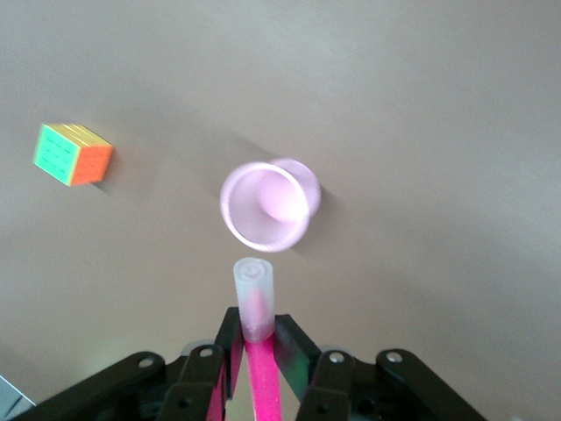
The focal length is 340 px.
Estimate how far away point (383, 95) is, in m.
0.377
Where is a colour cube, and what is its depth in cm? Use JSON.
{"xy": [74, 155], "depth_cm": 43.7}
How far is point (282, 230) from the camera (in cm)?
40.7
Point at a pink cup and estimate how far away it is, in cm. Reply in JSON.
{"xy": [265, 204], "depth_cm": 43.6}
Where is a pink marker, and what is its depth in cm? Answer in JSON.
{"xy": [256, 343], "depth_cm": 14.7}
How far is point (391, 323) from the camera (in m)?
0.438
